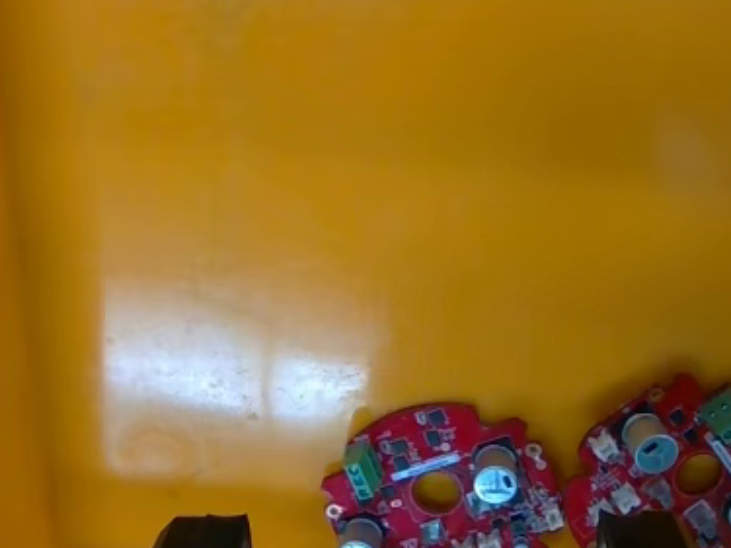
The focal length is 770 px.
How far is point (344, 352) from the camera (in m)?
0.286
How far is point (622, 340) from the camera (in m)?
0.281
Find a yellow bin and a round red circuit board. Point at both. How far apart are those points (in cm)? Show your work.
Yellow bin: pixel (322, 45), depth ≈ 24.6 cm
Round red circuit board: pixel (384, 474), depth ≈ 29.8 cm
Difference across the image ≈ 15.9 cm
Depth difference = 29.8 - 24.6 = 5.2 cm
Straight-line distance = sqrt(difference across the image^2 + depth difference^2) = sqrt(15.9^2 + 5.2^2) = 16.7 cm
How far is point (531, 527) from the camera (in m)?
0.298
